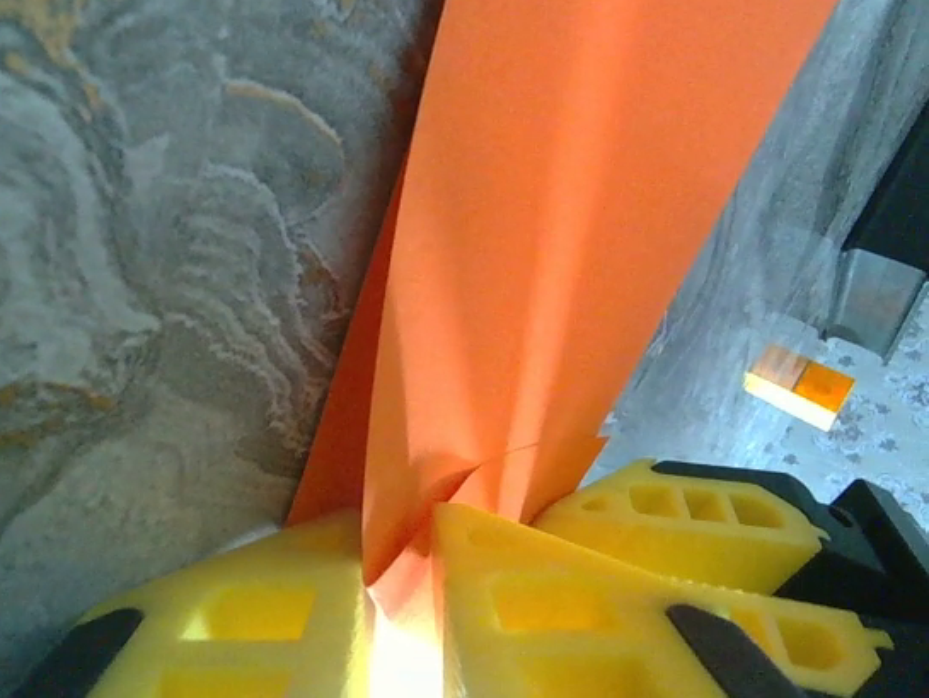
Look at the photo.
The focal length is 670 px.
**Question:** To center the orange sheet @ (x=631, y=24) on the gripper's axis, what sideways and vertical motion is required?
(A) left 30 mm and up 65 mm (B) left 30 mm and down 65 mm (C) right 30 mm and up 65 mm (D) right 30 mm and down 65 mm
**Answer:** (C)

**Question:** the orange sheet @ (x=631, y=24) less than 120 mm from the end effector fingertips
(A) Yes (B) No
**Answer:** (A)

